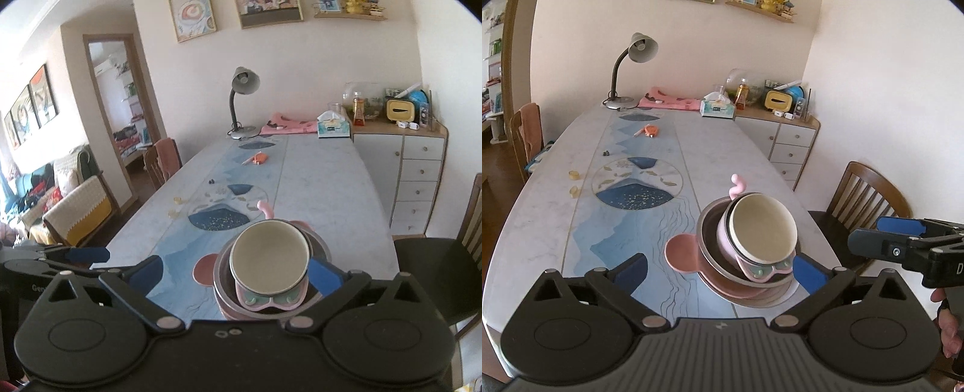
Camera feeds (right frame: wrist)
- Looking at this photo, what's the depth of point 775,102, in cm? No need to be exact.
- 129 centimetres
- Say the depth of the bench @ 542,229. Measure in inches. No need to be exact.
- 14 inches
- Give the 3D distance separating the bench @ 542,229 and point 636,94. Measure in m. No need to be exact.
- 1.10 metres
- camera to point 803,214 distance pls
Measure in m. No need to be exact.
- 0.58 metres
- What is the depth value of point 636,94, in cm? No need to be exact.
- 120 centimetres
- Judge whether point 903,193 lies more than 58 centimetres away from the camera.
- yes
